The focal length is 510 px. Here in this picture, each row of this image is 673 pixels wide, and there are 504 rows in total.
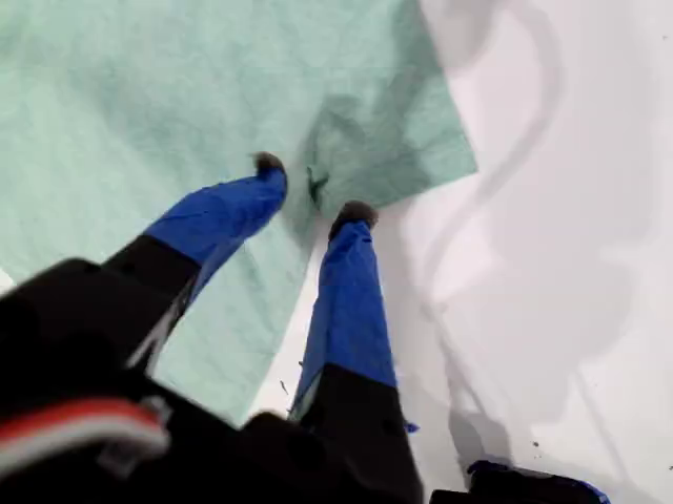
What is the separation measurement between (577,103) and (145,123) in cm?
23.3

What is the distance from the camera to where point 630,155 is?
0.776ft

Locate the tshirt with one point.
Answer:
[159, 105]

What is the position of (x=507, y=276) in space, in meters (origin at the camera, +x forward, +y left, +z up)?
(0.269, -0.091, -0.013)

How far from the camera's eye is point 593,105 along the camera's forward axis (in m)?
0.23

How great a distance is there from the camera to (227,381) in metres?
0.35

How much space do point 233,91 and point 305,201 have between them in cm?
7.1

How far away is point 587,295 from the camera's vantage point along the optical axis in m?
0.26

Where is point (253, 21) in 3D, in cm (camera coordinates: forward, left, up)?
(26.9, 4.1, 12.0)

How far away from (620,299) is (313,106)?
0.18 metres

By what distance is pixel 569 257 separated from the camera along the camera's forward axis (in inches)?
10.12

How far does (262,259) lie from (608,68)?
202mm

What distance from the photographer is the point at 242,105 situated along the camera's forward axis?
0.931ft

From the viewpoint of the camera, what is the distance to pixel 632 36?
0.730 feet

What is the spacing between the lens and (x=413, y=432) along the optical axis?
0.31 m
